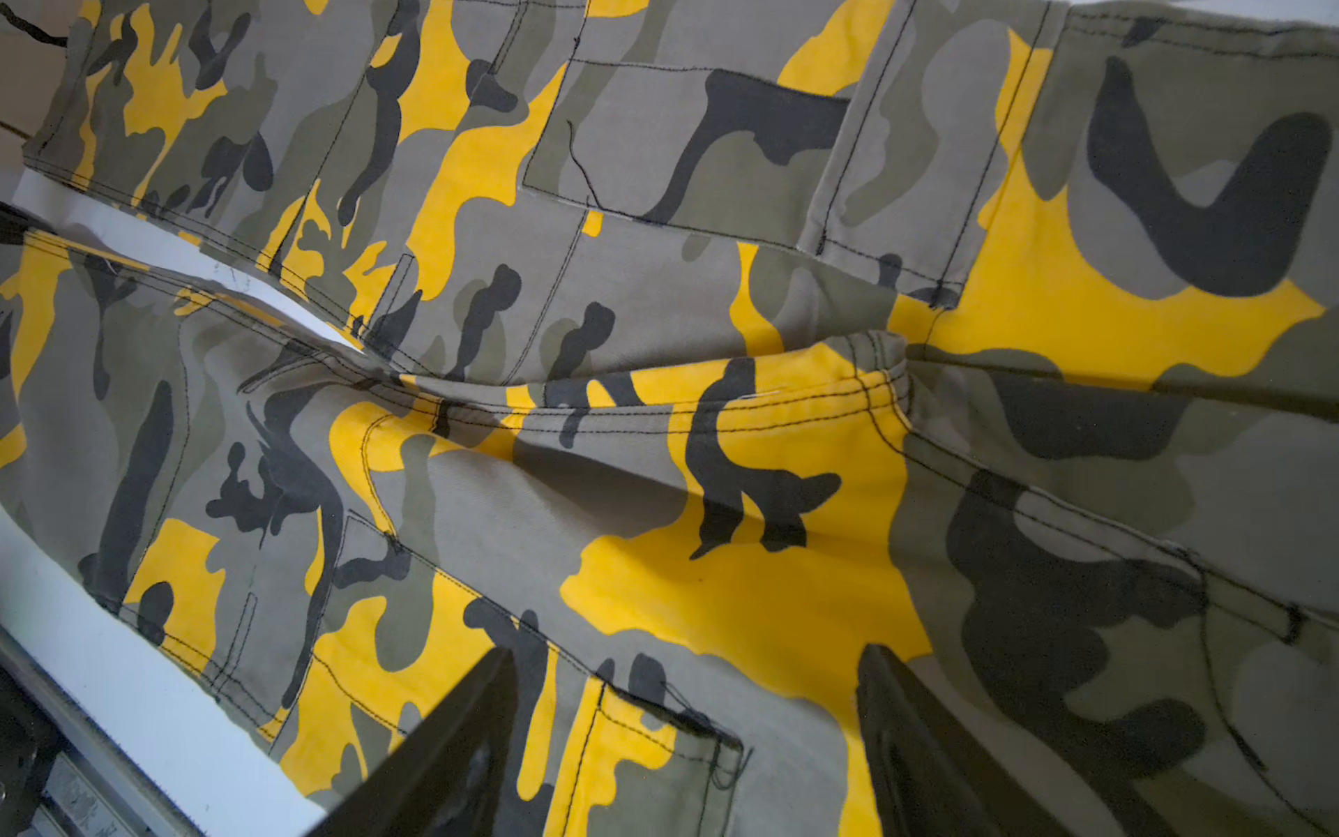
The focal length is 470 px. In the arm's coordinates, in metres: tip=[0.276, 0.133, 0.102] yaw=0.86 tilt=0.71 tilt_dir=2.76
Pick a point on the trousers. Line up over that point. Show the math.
Trousers: at (653, 290)
Where the gripper would land: (738, 598)
Offset right in the image ≈ -0.034 m
Offset up in the image ≈ 0.119 m
Image right, in the arm's axes = (cos(yaw), sin(yaw)) = (cos(0.86), sin(0.86)) = (0.652, 0.758)
Image up, in the arm's axes = (-sin(yaw), cos(yaw)) = (-0.758, 0.652)
Move = offset right × image right + offset up × image up = -0.034 × (0.652, 0.758) + 0.119 × (-0.758, 0.652) = (-0.112, 0.052) m
Target = tip + move = (0.276, 0.133) + (-0.112, 0.052) = (0.164, 0.185) m
Distance to move = √((-0.112)² + 0.052²) = 0.123 m
Already lined up (within 0.02 m)? 0.123 ≥ 0.02, so no
